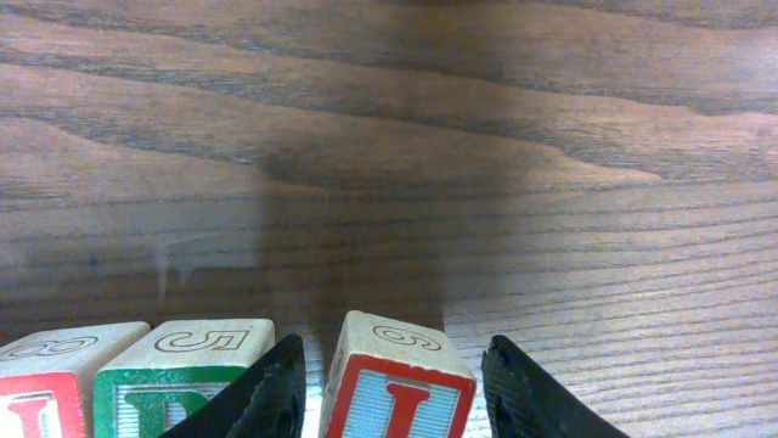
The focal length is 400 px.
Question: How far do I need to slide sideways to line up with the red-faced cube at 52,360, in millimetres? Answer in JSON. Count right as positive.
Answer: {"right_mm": -69}

